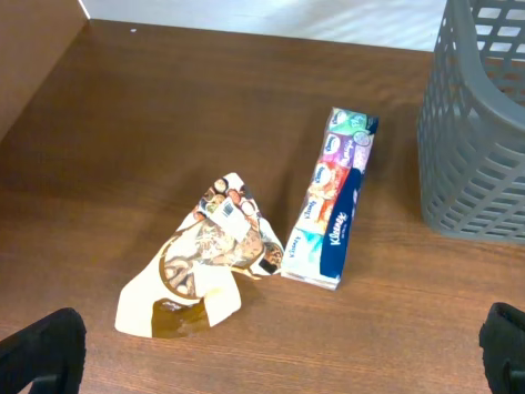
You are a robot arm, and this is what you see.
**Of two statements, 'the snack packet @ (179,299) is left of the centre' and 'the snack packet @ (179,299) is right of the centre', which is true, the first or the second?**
the first

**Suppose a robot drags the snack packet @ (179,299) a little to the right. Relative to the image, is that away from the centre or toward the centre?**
toward the centre

